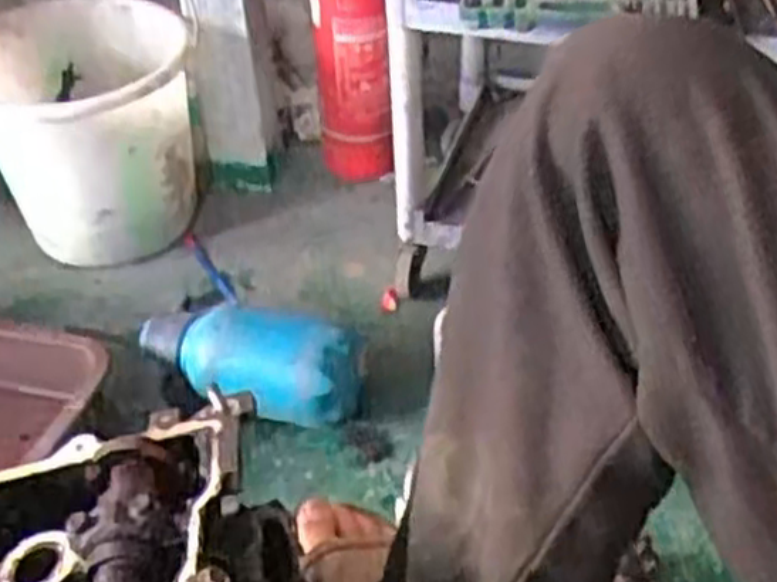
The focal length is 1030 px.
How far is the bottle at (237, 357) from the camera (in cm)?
136.0
